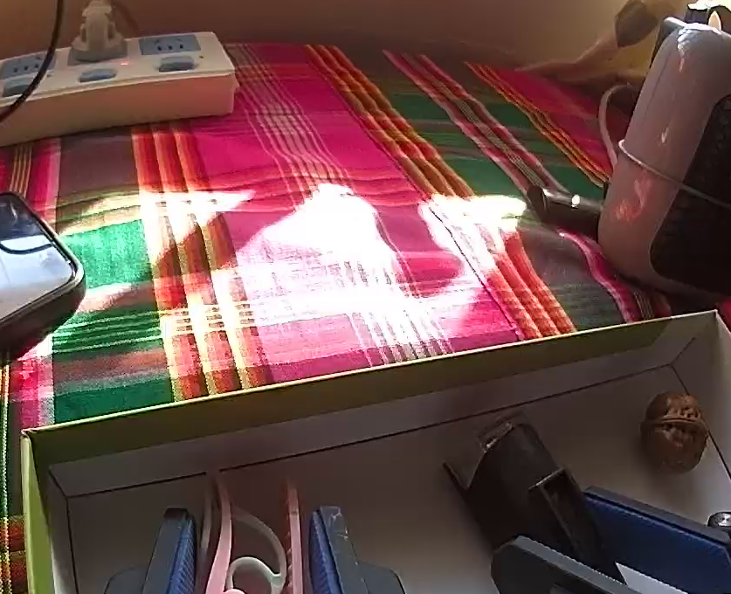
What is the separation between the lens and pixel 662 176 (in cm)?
20.3

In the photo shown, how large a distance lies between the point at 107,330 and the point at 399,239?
4.70 inches

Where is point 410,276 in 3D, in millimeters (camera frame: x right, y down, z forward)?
(17, -8, 206)

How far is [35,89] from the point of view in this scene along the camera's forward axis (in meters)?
0.219

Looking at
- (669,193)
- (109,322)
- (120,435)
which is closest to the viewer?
(120,435)

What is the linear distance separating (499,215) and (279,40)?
24.9 cm

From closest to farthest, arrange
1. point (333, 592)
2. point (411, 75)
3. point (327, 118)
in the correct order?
point (333, 592), point (327, 118), point (411, 75)

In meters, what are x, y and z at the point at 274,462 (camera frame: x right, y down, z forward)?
(-0.024, 0.044, 0.137)

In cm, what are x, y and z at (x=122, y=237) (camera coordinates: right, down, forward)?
(-8.9, -2.5, 18.7)

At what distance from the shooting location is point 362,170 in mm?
255

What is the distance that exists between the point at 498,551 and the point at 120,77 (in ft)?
0.844

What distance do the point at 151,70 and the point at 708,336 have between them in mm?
282

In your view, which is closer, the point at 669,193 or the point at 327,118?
the point at 669,193

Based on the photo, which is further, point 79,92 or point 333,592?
point 79,92

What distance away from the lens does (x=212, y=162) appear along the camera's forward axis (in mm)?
233

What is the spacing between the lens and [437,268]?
0.214 metres

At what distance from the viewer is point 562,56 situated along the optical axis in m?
0.464

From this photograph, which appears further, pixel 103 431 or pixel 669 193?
pixel 669 193

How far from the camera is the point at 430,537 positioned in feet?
0.439

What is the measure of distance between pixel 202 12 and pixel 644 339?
0.362 meters

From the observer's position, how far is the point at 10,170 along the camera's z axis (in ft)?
0.686

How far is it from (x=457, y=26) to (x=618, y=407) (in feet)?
1.203

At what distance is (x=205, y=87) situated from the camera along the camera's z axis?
253 mm
